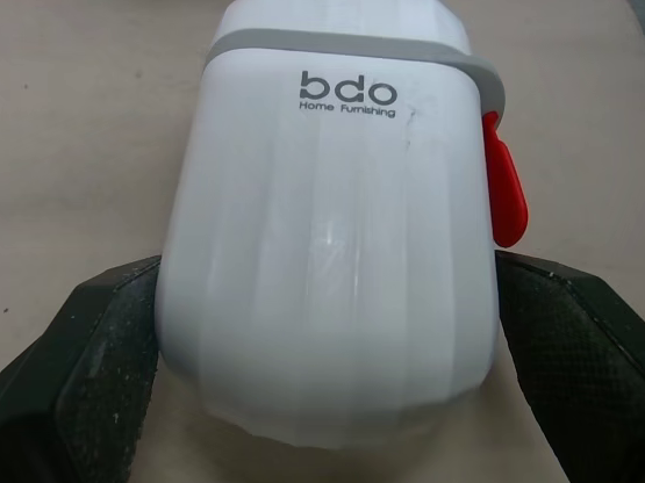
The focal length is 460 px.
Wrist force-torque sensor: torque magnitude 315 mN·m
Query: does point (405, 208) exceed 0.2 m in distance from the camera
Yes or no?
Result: no
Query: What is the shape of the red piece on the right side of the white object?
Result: It is elongated with a rounded end, a bit like a paddle.
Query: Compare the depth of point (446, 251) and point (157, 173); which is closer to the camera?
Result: Going with point (446, 251).
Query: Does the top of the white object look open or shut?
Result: Shut
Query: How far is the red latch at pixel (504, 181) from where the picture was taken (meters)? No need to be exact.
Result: It's roughly 0.10 m from the lens.
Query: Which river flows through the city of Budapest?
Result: The Danube
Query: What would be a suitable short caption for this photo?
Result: White bdo container between black gripper jaws
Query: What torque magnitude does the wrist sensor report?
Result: The wrist sensor reports a torque magnitude of 315 mN·m.
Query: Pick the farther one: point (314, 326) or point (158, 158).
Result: It's point (158, 158).
